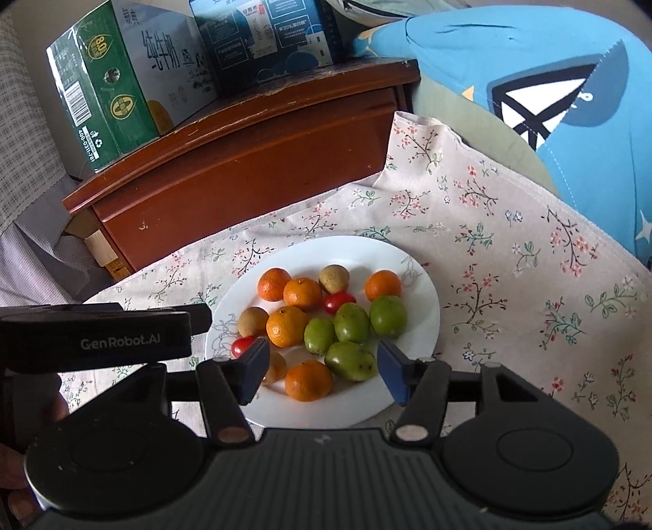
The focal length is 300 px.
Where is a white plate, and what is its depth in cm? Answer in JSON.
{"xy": [424, 294], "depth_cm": 24.0}
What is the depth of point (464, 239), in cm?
28.1
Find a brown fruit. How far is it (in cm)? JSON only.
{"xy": [253, 321], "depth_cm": 25.1}
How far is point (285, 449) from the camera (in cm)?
5.2
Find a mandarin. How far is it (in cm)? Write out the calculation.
Pixel: (308, 380)
Endpoints: (299, 363), (316, 400)
Size in pixels = √((316 - 299)² + (400 - 363)²) = 41 px
Actual size ≈ 2.8 cm
Depth = focal length · actual size / size in pixels = 300 · 2.8 / 41 = 20.5 cm
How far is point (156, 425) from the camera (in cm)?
5.4
